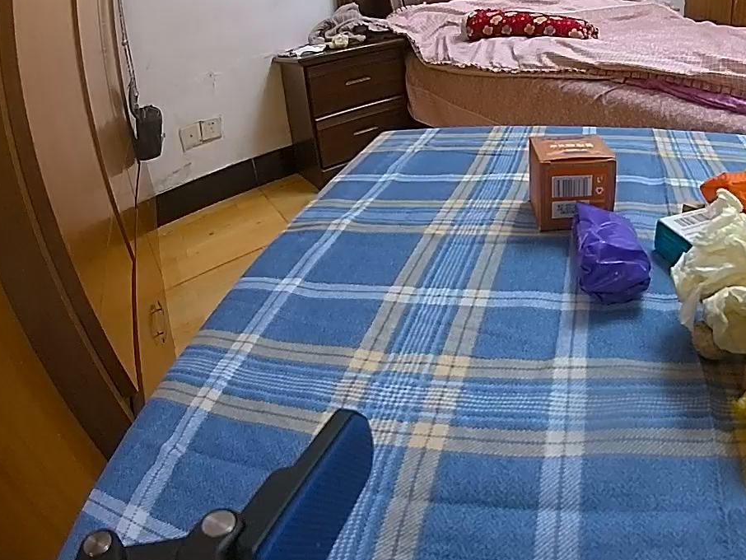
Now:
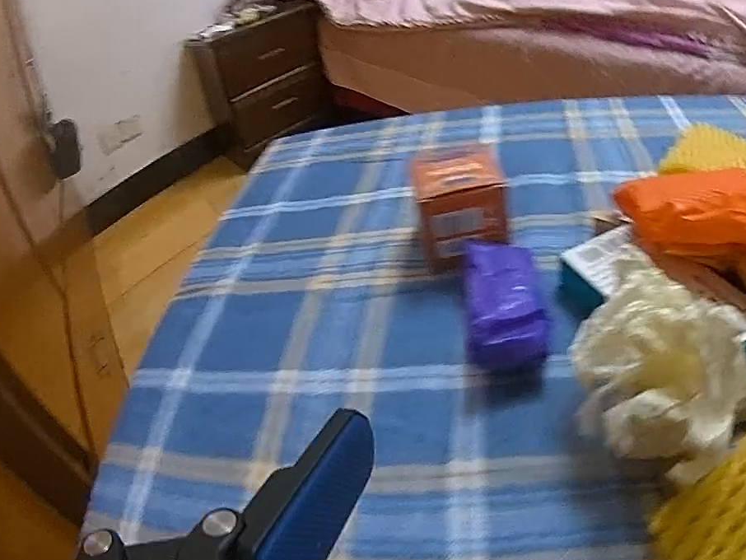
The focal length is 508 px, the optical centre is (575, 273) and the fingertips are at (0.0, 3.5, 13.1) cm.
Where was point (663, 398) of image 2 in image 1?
out of view
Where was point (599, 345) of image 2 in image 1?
[699, 253]
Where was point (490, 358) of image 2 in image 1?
[599, 279]
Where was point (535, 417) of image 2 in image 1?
[633, 334]
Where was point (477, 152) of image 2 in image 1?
[590, 138]
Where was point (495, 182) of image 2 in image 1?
[608, 157]
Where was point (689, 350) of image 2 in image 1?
out of view
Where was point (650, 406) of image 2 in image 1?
[743, 293]
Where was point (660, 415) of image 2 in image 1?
out of view
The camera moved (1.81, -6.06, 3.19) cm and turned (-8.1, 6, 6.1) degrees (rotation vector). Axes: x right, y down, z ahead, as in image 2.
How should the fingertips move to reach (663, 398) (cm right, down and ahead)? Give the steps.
Same point in image 1: out of view, so can't triangulate
Estimated depth ≈ 14.0 cm
Right of the camera ≈ 2.5 cm
Down from the camera ≈ 3.6 cm
From the fingertips = (right, down, depth) - fingertips = (2.5, 3.6, 14.0) - (0.0, 3.5, 13.1) = (2.5, 0.1, 0.9) cm
Would the fingertips close on that exact spot? maybe
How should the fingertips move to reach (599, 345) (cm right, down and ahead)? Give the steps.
Same point in image 1: (699, 253)
Lens distortion: small
With the camera's turn undone = (699, 253) rotated by (8.1, -6, -6.1) degrees = (639, 171)
Shift in y = 171 - 345 = -174 px
Pixels from centre = 171 - 273 = -102 px
Depth = (focal length × move down - pixels from centre × move ahead) / shift = (508 × (-6.06) - (-102) × 3.19) / (-174) = (-3078.48 - (-325.38)) / (-174) = -2753.1 / (-174) = 15.8 cm
Right of the camera = (x - centre x) × depth / focal length = (599 - 575) × 15.8 / 508 = 0.7 cm
Down from the camera = (y - centre y) × depth / focal length = (345 - 273) × 15.8 / 508 = 2.2 cm
From the fingertips = (right, down, depth) - fingertips = (0.7, 2.2, 15.8) - (0.0, 3.5, 13.1) = (0.7, -1.3, 2.7) cm
Would the fingertips close on that exact spot? no
